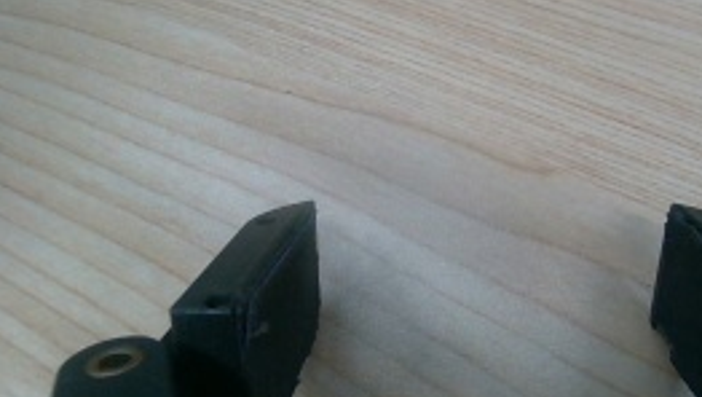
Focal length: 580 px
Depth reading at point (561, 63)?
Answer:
Around 13.5cm
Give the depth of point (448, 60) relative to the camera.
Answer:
Around 14.0cm
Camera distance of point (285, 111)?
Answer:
Around 13.7cm
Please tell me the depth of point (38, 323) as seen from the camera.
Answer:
Around 11.7cm
